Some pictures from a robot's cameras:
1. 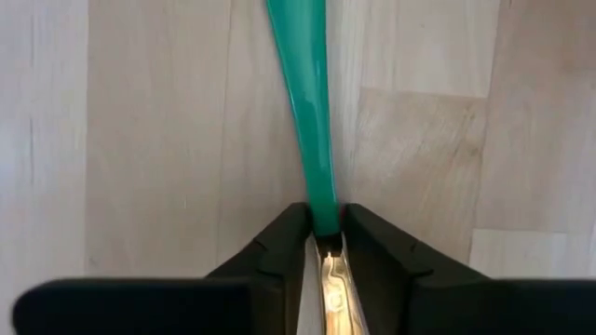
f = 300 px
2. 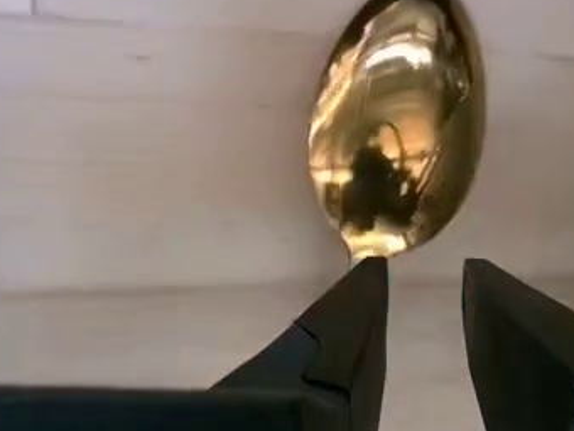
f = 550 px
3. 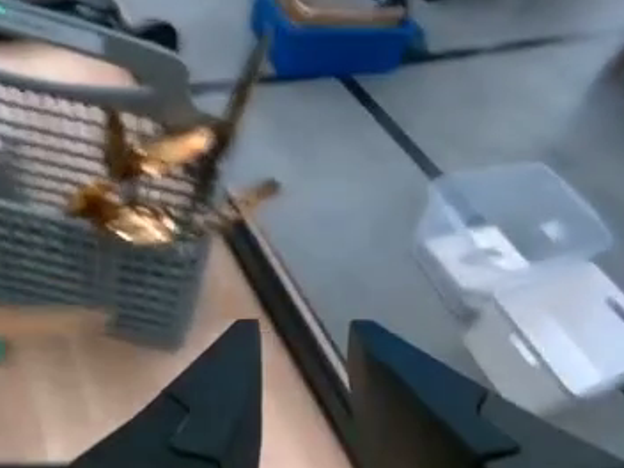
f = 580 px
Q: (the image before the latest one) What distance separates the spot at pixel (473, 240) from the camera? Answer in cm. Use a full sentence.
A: The estimated depth of the spot at pixel (473, 240) from the camera is 14.4 centimeters.
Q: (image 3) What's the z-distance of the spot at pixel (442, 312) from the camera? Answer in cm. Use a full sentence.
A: The camera sees the spot at pixel (442, 312) at a depth of 167.6 centimeters.
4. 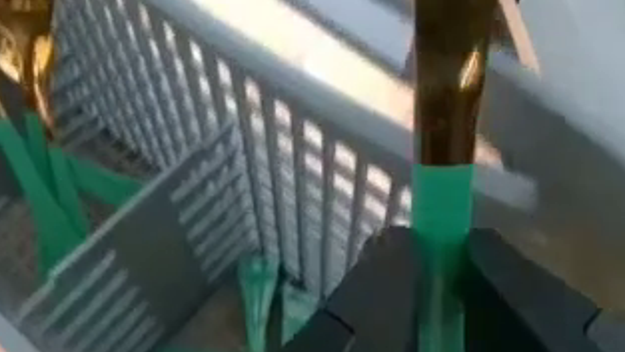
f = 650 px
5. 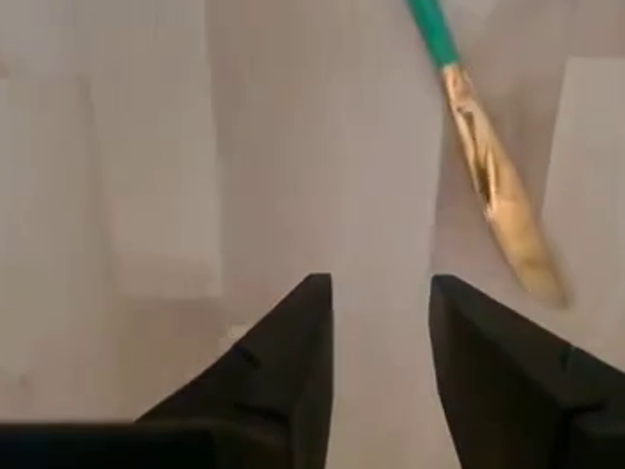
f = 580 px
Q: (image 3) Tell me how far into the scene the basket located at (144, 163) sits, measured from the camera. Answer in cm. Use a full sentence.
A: The distance from the camera to the basket located at (144, 163) is 36.3 centimeters.
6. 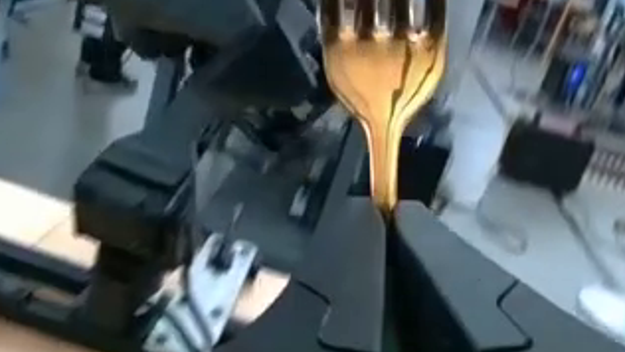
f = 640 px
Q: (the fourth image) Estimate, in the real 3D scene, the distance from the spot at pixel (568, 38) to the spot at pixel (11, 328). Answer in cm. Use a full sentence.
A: Between the spot at pixel (568, 38) and the spot at pixel (11, 328), the distance is 151.1 centimeters.
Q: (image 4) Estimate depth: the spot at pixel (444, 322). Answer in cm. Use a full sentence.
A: Seen from the camera, the spot at pixel (444, 322) lies at a depth of 9.9 centimeters.
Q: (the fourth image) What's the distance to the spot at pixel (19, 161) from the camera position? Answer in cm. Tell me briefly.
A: The depth of the spot at pixel (19, 161) is 23.4 centimeters.
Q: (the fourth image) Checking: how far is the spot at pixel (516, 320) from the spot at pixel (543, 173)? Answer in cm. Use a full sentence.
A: The distance of the spot at pixel (516, 320) from the spot at pixel (543, 173) is about 6.5 centimeters.
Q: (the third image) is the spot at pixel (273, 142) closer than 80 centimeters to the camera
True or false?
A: false
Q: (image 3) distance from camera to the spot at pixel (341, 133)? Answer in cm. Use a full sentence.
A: The distance between the camera and the spot at pixel (341, 133) comes out to 213.3 centimeters.
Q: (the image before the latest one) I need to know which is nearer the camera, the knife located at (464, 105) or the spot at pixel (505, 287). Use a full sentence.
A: In the depth comparison of the knife located at (464, 105) and the spot at pixel (505, 287), the closer one is the knife located at (464, 105).
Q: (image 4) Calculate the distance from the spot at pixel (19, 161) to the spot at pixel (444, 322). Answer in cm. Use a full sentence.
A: Between the spot at pixel (19, 161) and the spot at pixel (444, 322), the distance is 18.4 centimeters.
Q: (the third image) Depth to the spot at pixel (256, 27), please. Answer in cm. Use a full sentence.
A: Measured from the camera, the spot at pixel (256, 27) is 237.5 centimeters away.
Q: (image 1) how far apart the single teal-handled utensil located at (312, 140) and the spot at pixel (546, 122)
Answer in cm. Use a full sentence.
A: Measured point to point, the single teal-handled utensil located at (312, 140) and the spot at pixel (546, 122) are 7.6 centimeters apart.
